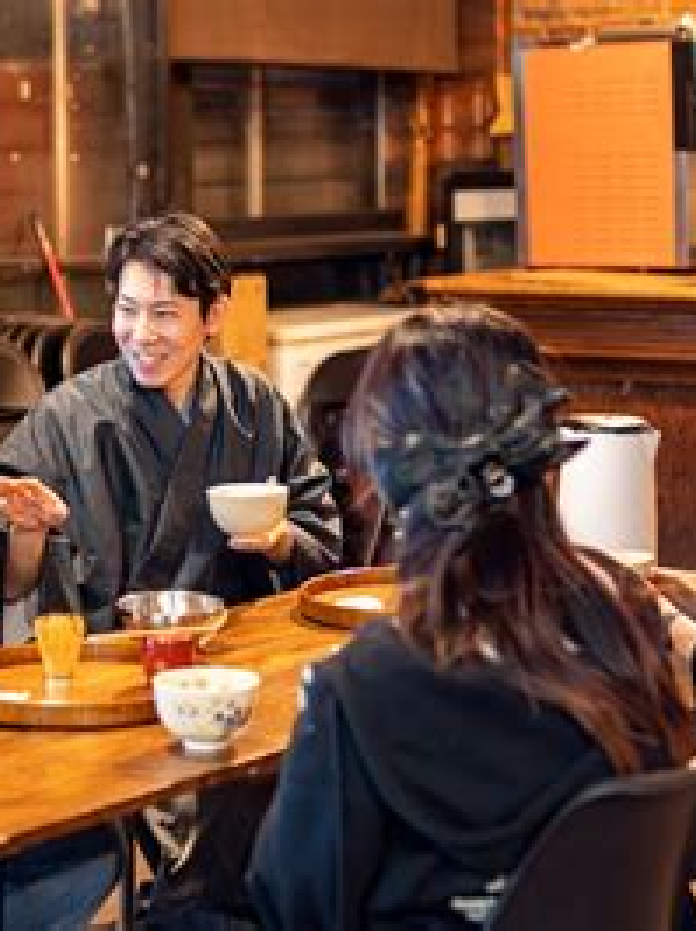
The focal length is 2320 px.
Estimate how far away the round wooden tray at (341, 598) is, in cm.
333.3
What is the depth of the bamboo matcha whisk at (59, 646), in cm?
280.3
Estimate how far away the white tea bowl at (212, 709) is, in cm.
249.0
